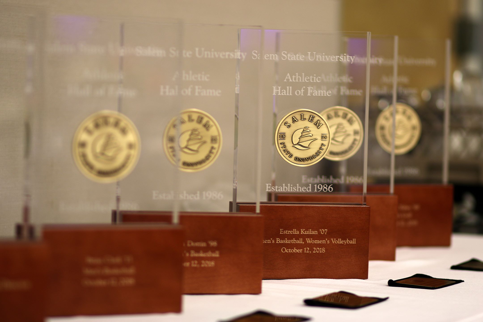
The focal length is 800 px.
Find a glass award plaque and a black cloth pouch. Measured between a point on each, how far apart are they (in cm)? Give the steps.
Glass award plaque: pixel (97, 165), depth ≈ 64.1 cm
Black cloth pouch: pixel (423, 282), depth ≈ 76.3 cm
Gap in the image plane ≈ 31.0 cm
Depth gap = 76.3 − 64.1 = 12.2 cm
Distance = √(gap in the image plane² + depth gap²) = √(31.0² + 12.2²) = 33.3 cm
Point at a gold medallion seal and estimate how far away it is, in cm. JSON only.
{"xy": [106, 147], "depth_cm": 64.1}
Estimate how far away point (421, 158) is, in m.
1.030
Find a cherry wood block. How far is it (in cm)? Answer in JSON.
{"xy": [216, 249], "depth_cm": 70.1}
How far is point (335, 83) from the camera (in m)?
0.793
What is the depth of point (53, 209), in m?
0.635
